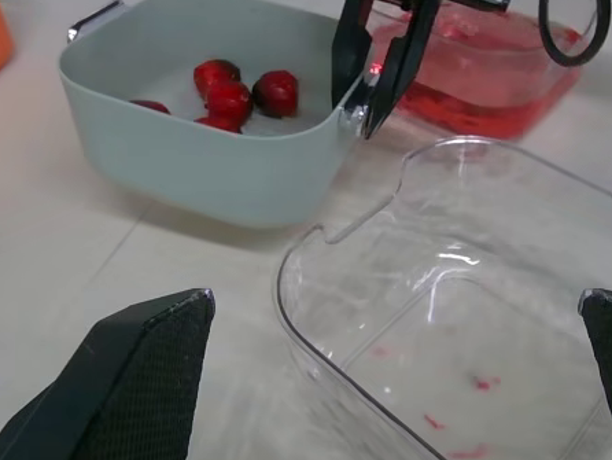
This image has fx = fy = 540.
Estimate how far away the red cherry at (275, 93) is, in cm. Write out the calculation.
True size ~ 3.0 cm
Opposite edges: (275, 70), (275, 117)
Size in the image = 117 - 70 = 47 px
Depth = focal length * true size / size in the image = 540 * 3.0 / 47 = 34.5 cm
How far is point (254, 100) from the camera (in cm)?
36.9
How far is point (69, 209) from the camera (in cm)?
34.3
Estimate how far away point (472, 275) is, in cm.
30.3
